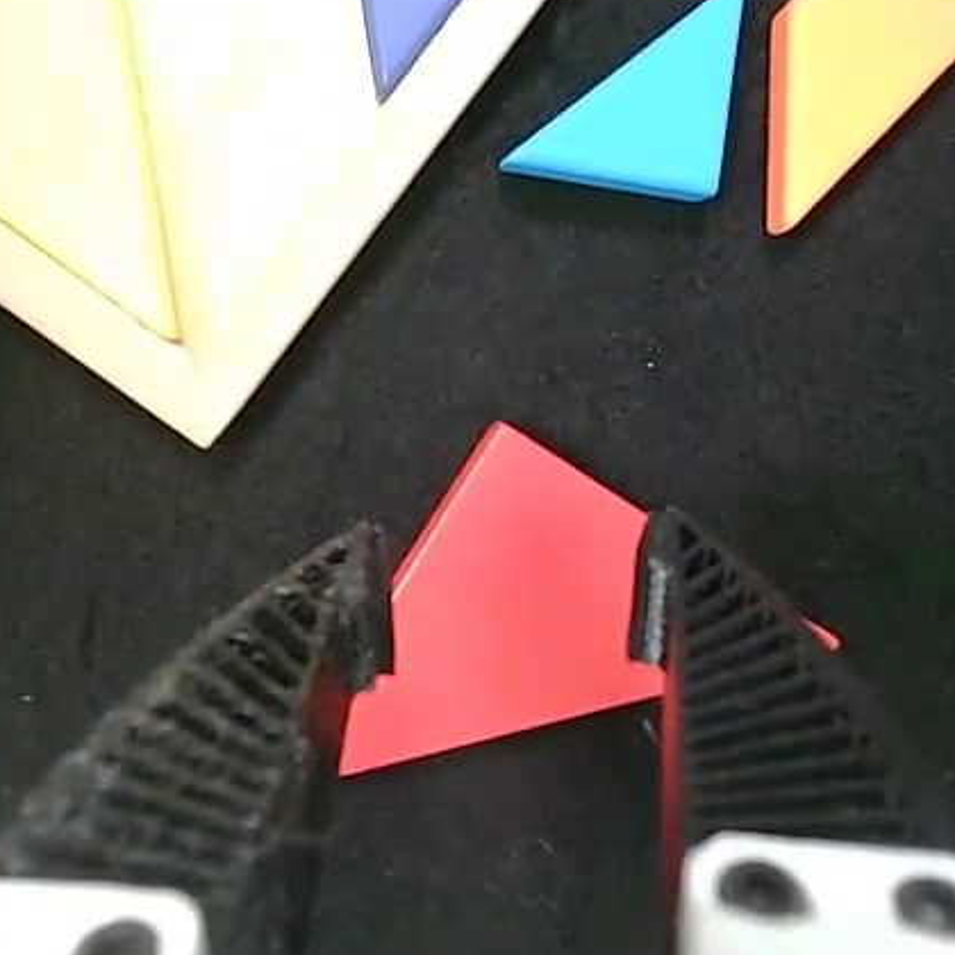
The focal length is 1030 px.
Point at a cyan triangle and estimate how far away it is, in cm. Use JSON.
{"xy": [649, 110], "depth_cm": 16.0}
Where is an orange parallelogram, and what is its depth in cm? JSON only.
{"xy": [883, 42], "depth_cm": 16.4}
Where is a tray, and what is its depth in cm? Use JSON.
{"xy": [246, 328], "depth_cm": 16.2}
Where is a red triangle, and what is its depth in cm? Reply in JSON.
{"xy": [519, 601], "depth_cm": 16.5}
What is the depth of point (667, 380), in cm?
17.2
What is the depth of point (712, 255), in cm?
17.1
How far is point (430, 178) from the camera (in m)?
0.164
